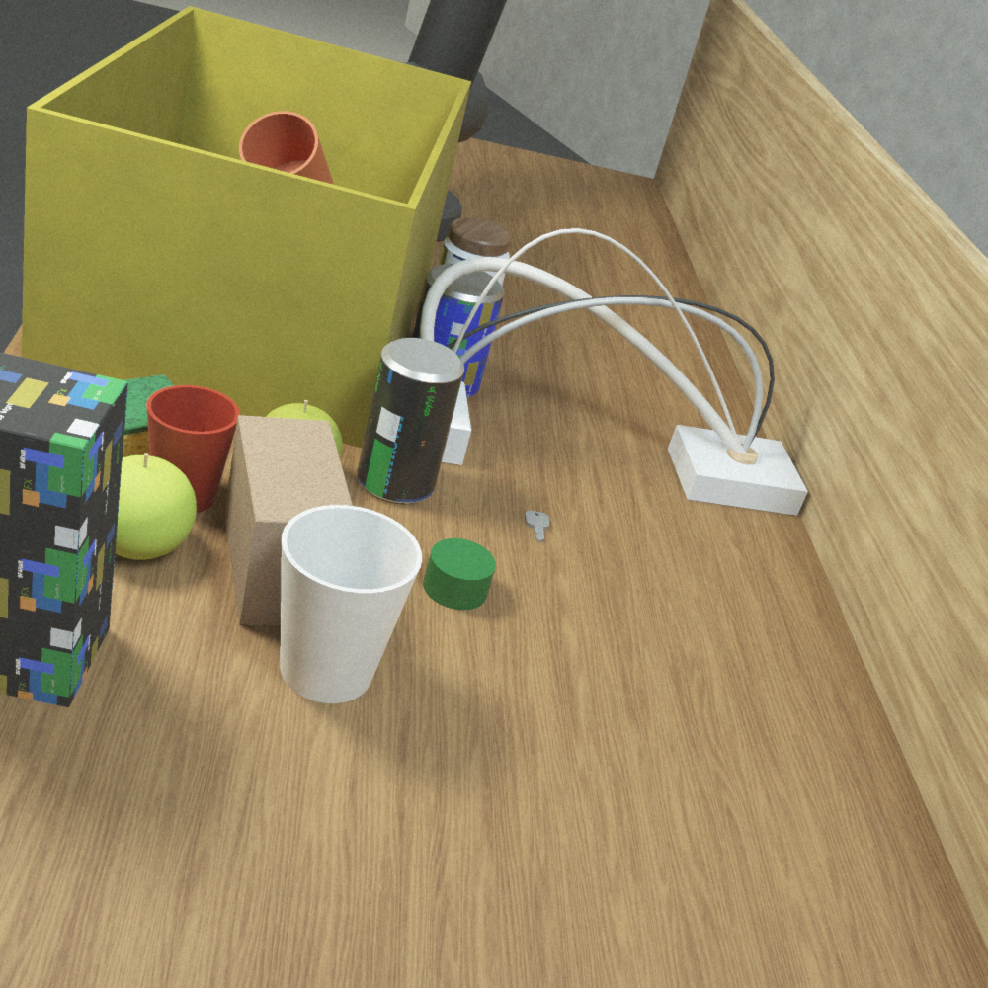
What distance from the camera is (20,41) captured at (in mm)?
4292

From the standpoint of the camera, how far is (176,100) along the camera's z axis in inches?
49.22

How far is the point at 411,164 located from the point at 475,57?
157 millimetres

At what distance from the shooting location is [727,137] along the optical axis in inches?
60.57

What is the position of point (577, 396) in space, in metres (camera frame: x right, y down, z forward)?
(0.084, -0.098, 1.206)

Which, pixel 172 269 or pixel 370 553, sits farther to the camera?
pixel 172 269

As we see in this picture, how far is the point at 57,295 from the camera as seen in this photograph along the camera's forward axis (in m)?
0.982

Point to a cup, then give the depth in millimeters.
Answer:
(193, 447), 859 millimeters

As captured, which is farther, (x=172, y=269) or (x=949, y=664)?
(x=172, y=269)

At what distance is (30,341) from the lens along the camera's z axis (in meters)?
1.008

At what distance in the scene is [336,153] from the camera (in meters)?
1.299

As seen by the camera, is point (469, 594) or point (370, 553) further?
point (469, 594)

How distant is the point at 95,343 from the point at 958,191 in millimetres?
2890

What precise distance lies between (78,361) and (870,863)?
2.394 ft

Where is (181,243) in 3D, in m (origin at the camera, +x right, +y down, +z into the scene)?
(-0.247, -0.198, 0.948)

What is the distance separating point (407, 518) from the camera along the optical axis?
3.163 ft

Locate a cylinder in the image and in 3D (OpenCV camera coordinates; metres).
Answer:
(458,574), at (-0.025, 0.058, 0.871)

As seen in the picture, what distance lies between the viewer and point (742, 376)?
1.332 metres

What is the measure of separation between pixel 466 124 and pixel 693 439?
1.715 feet
